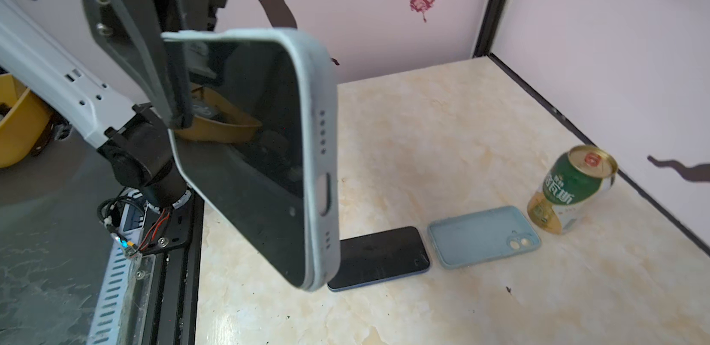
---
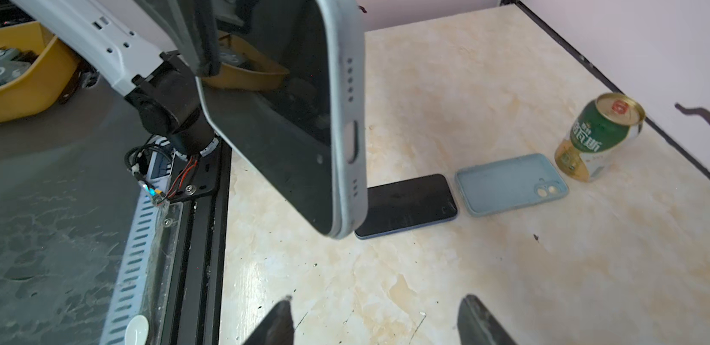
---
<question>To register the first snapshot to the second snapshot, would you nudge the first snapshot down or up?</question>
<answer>Up.</answer>
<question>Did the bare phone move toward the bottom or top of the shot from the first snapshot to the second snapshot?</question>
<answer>Top.</answer>
